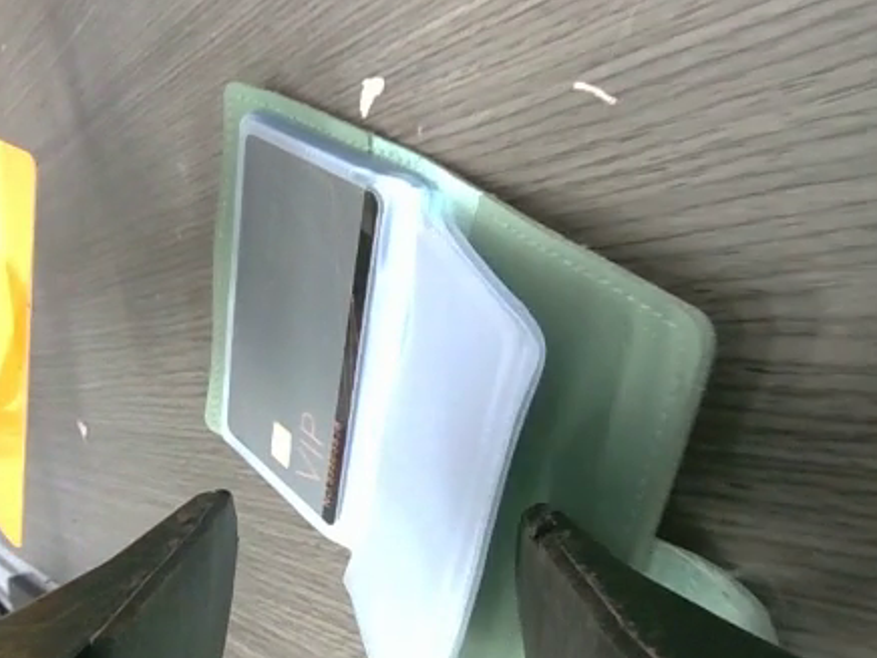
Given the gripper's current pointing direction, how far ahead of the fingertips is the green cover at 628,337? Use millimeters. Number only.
14

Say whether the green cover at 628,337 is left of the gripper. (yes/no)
No

